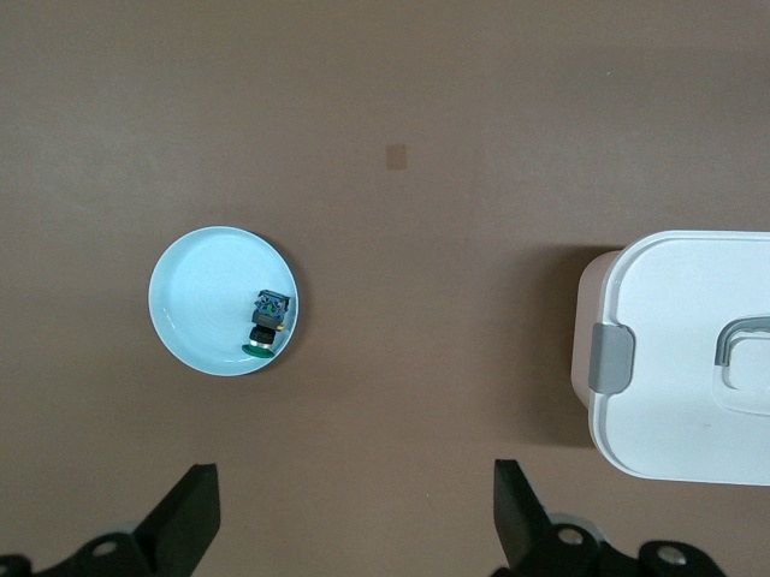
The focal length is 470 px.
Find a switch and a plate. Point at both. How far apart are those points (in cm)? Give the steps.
Switch: pixel (267, 322), depth ≈ 55.6 cm
Plate: pixel (197, 289), depth ≈ 58.4 cm
Offset across the image ≈ 10.4 cm
Depth offset = 58.4 - 55.6 = 2.8 cm
Distance = sqrt(offset across the image^2 + depth offset^2) = sqrt(10.4^2 + 2.8^2) = 10.8 cm
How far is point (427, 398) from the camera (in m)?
0.595
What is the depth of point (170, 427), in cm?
61.0
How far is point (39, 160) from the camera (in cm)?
57.2
